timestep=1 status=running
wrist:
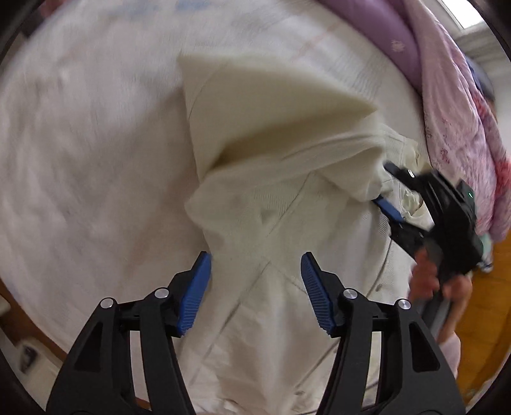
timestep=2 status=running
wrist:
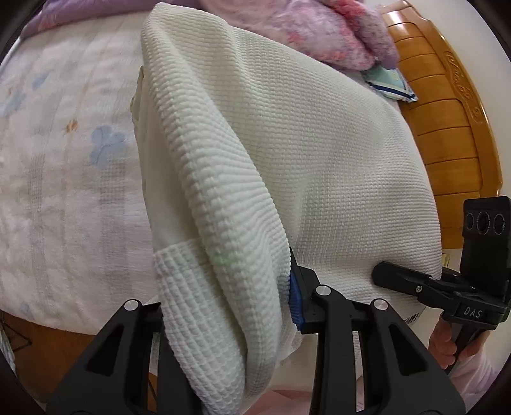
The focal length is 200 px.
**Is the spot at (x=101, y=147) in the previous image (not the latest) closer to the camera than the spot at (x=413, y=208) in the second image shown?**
No

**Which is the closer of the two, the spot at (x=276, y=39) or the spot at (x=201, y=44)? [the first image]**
spot at (x=201, y=44)

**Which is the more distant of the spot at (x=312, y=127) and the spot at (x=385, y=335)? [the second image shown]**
spot at (x=312, y=127)

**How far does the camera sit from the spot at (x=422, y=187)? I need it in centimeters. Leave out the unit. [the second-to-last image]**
17.2

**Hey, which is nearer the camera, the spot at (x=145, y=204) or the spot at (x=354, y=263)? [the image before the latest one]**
spot at (x=145, y=204)

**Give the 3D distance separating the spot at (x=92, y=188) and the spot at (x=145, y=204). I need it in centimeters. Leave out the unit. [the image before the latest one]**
6.8

